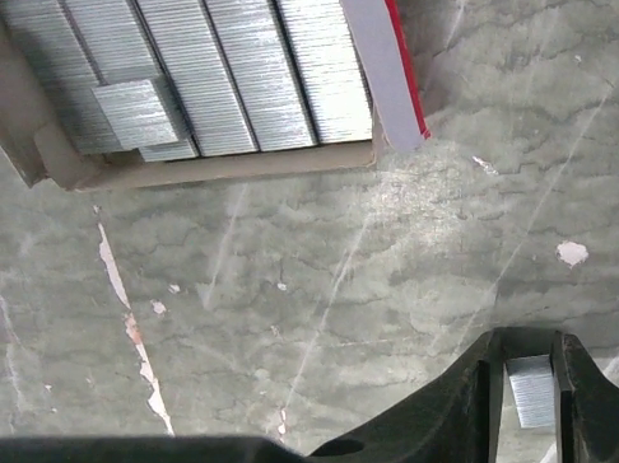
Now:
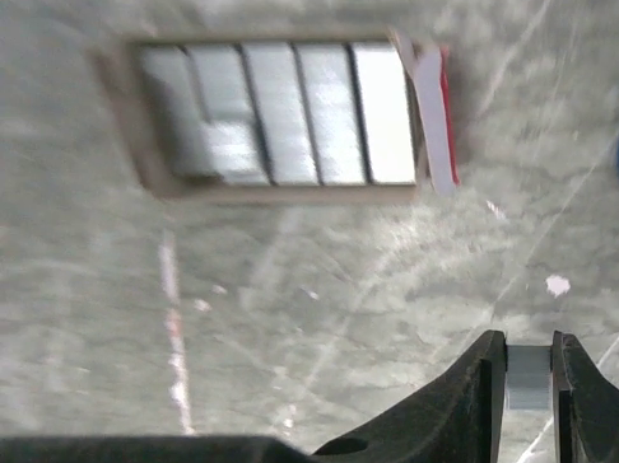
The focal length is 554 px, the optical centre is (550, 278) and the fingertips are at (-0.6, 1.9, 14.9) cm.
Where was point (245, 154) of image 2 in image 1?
[161, 122]
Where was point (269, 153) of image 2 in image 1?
[189, 117]
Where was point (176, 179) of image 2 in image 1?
[86, 162]
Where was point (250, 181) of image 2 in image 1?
[174, 155]
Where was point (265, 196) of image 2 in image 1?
[196, 172]
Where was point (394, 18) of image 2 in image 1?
out of view
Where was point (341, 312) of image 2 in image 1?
[318, 303]
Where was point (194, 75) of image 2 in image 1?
[74, 23]
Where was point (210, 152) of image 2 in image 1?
[117, 122]
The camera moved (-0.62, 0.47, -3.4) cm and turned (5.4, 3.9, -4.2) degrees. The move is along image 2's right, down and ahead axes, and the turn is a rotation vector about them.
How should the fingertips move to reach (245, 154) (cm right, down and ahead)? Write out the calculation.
Same point in image 1: (161, 122)
Lens distortion: small
Corrected for the turn = (161, 122) rotated by (-5.4, -3.9, 4.2) degrees = (124, 141)
Parallax in x = 124 − 245 = -121 px
Pixels from centre = 124 − 550 = -426 px
Depth = (focal length × move right − pixels from centre × move ahead) ÷ parallax = (554 × (-0.62) − (-426) × (-3.4)) ÷ (-121) = (-343.48 − 1448.4) ÷ (-121) = -1791.88 ÷ (-121) = 14.8 cm
Right of the camera = (x − centre x) × depth ÷ focal length = (245 − 550) × 14.8 ÷ 554 = -8.1 cm
Down from the camera = (y − centre y) × depth ÷ focal length = (154 − 278) × 14.8 ÷ 554 = -3.3 cm
From the fingertips = (right, down, depth) − fingertips = (-8.1, -3.3, 14.8) − (-0.6, 1.9, 14.9) = (-7.5, -5.2, -0.1) cm
Would closing now pinch that exact spot? no
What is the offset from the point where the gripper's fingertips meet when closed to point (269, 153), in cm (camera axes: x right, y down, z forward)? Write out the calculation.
Same point in image 1: (189, 117)
Lens distortion: small
Corrected for the turn = (189, 117) rotated by (-5.4, -3.9, 4.2) degrees = (154, 138)
Parallax in x = 154 − 269 = -115 px
Pixels from centre = 154 − 550 = -396 px
Depth = (focal length × move right − pixels from centre × move ahead) ÷ parallax = (554 × (-0.62) − (-396) × (-3.4)) ÷ (-115) = (-343.48 − 1346.4) ÷ (-115) = -1689.88 ÷ (-115) = 14.7 cm
Right of the camera = (x − centre x) × depth ÷ focal length = (269 − 550) × 14.7 ÷ 554 = -7.5 cm
Down from the camera = (y − centre y) × depth ÷ focal length = (153 − 278) × 14.7 ÷ 554 = -3.3 cm
From the fingertips = (right, down, depth) − fingertips = (-7.5, -3.3, 14.7) − (-0.6, 1.9, 14.9) = (-6.9, -5.2, -0.2) cm
Would closing now pinch that exact spot? no
